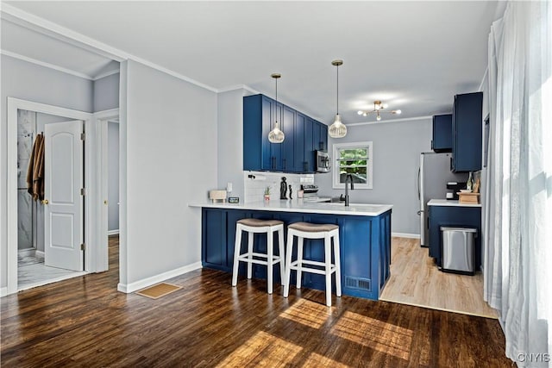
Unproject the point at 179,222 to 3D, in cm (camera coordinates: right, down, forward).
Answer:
(-125, 51, 423)

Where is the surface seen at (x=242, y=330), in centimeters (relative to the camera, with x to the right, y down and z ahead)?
(-27, 118, 261)

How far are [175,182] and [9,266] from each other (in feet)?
6.31

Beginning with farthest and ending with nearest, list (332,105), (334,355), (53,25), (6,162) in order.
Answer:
(332,105) → (6,162) → (53,25) → (334,355)

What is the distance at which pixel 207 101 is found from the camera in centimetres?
468

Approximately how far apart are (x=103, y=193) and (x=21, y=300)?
1.55m

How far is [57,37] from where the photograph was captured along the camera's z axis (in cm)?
296

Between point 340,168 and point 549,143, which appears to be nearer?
point 549,143

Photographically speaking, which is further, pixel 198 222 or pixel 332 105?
pixel 332 105

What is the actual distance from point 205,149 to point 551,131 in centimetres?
390

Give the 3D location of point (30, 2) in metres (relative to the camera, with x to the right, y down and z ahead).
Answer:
(-1.88, -1.40, 2.49)

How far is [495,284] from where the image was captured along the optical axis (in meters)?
2.53

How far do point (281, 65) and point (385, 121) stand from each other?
4.00 metres

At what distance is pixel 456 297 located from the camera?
336 cm

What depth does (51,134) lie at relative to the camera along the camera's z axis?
4531 millimetres

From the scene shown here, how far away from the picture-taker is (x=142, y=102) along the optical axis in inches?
145

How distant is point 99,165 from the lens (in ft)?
14.3

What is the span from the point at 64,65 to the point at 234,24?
2.42 meters

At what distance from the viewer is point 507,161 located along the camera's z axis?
2.31m

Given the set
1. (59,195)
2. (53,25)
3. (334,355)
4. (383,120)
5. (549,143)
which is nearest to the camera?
(549,143)

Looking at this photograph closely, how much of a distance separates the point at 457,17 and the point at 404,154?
444 centimetres

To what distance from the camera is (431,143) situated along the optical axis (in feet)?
20.3

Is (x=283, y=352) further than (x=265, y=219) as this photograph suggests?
No
